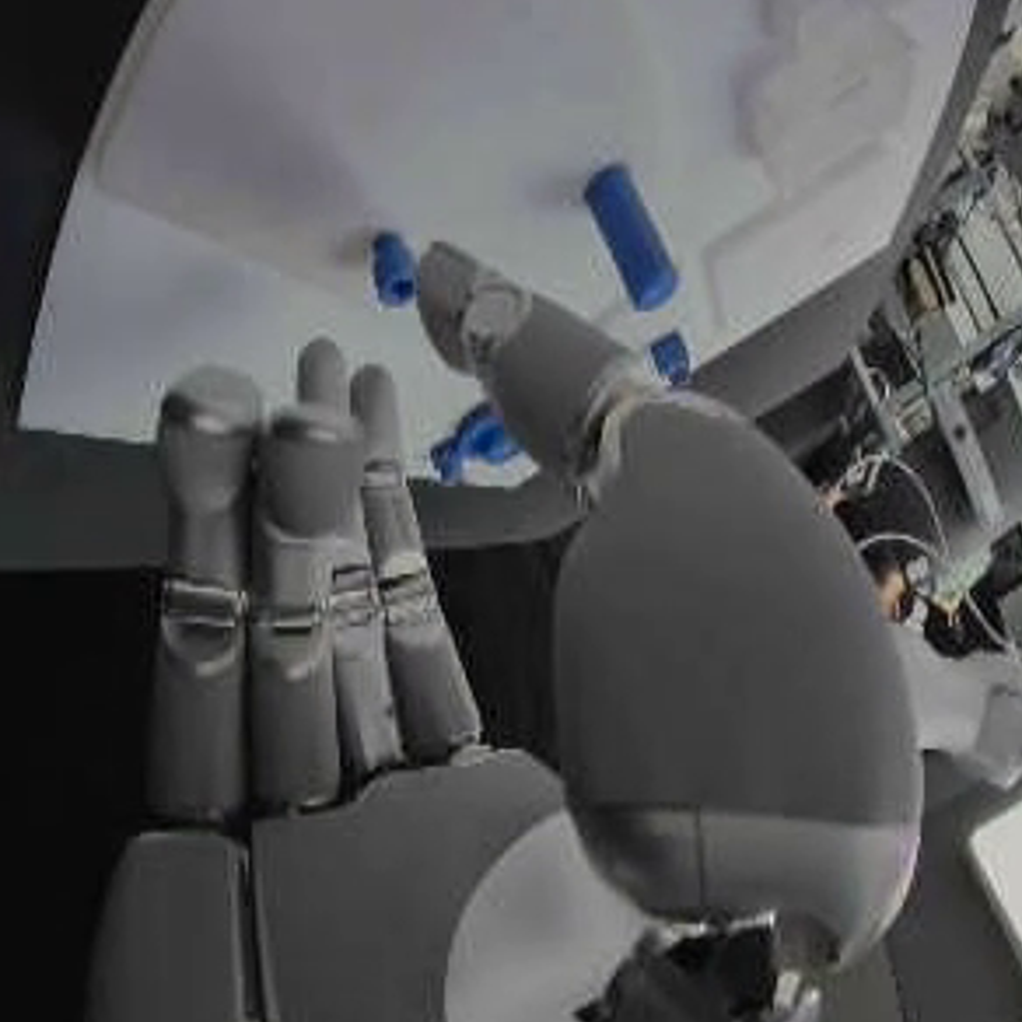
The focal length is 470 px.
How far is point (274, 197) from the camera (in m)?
0.105
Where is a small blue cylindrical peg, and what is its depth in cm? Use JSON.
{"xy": [628, 232], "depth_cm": 13.0}
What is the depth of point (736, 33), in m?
0.110
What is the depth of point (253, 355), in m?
0.162
